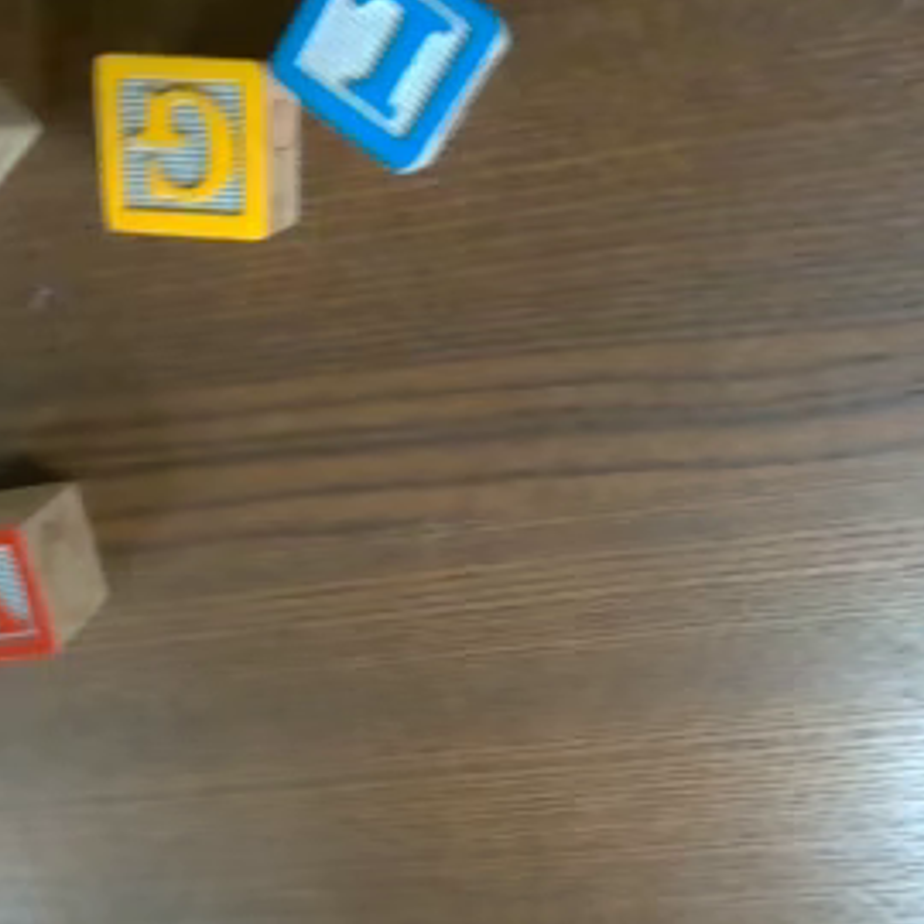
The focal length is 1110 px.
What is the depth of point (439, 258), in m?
0.235
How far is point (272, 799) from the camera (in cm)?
29.1
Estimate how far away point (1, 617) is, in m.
0.241
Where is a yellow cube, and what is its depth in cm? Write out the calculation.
Position in the image: (196, 111)
Edge pixels: (198, 59), (198, 237)
Apparent span = 237 - 59 = 178 px
Physical span ≈ 3.0 cm
Distance from the camera = focal length * physical span / apparent span = 1110 * 3.0 / 178 = 18.7 cm
